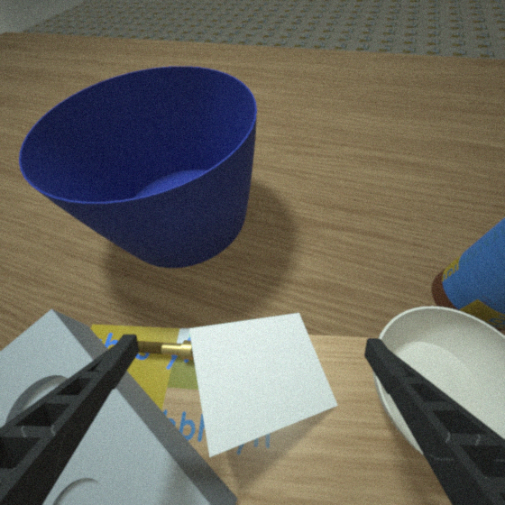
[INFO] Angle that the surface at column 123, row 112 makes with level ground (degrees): 82
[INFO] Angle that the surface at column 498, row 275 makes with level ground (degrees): 90
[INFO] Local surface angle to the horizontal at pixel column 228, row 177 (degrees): 83
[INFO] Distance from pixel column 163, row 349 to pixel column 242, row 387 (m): 0.064
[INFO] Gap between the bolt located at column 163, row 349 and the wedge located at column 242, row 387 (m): 0.005
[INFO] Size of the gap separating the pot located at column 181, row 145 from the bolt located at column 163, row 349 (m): 0.060
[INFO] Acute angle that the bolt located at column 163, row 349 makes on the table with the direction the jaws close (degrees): 3
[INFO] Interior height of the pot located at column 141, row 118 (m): 0.094
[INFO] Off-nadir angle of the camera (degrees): 33
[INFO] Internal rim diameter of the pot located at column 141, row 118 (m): 0.154
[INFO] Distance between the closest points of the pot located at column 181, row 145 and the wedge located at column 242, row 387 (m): 0.060
